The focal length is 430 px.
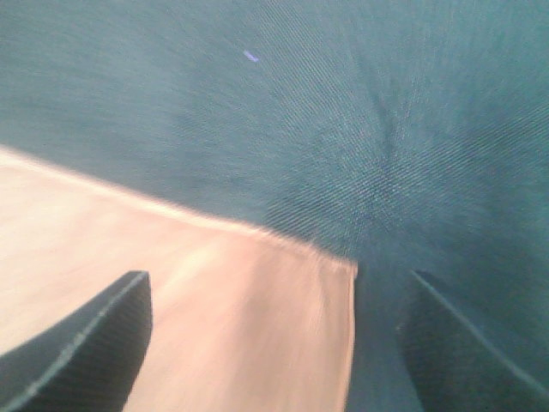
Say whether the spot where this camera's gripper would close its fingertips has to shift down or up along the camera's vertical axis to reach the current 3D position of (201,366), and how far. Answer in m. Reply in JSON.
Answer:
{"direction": "down", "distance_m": 0.056}

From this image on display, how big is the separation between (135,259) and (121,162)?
6.1 centimetres

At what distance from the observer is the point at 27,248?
9.36 inches

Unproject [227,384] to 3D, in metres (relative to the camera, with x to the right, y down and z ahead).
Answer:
(-0.023, 0.095, 0.212)

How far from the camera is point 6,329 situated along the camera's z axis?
21.6 centimetres

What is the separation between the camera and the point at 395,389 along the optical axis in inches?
8.42

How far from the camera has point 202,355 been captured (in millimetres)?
218

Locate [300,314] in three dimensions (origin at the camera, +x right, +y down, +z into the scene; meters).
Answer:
(0.014, 0.065, 0.228)

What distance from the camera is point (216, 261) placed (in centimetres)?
23.9

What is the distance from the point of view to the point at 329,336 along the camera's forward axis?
0.22 metres

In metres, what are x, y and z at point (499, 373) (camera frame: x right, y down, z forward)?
(0.038, 0.031, 0.073)

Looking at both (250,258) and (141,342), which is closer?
(141,342)

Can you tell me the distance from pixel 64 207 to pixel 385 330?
192 millimetres

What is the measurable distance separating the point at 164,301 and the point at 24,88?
169mm

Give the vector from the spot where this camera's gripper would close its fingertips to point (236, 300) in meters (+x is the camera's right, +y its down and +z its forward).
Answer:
(-0.021, 0.027, 0.110)

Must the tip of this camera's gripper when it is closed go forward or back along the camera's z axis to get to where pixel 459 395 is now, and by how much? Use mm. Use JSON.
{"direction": "back", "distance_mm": 32}

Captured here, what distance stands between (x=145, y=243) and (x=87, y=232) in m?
0.03

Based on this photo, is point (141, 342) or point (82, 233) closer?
point (141, 342)

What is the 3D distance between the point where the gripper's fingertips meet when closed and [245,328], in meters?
0.11

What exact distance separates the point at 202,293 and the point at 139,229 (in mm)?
53

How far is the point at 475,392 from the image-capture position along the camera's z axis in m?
0.08

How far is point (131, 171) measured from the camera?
0.845 ft

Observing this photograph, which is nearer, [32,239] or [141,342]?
[141,342]

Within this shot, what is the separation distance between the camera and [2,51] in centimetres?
29.0

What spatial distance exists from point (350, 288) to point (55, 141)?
19.7 cm
